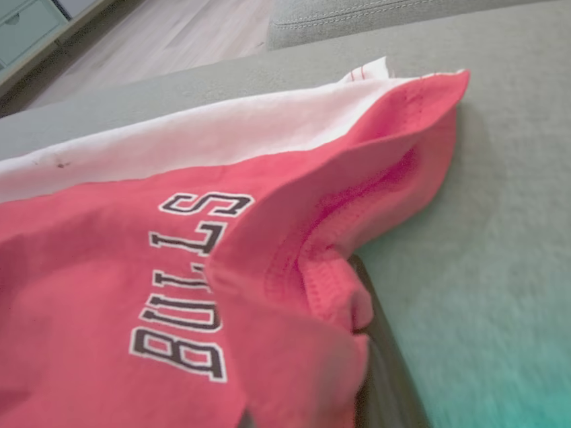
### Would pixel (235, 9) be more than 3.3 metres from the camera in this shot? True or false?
false

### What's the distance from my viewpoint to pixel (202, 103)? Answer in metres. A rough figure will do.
~0.22 metres

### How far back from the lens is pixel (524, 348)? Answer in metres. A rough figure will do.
~0.07 metres

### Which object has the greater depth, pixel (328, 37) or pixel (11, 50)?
pixel (11, 50)

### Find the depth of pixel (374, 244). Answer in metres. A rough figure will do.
~0.10 metres

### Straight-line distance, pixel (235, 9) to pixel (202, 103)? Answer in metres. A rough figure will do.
~1.68 metres

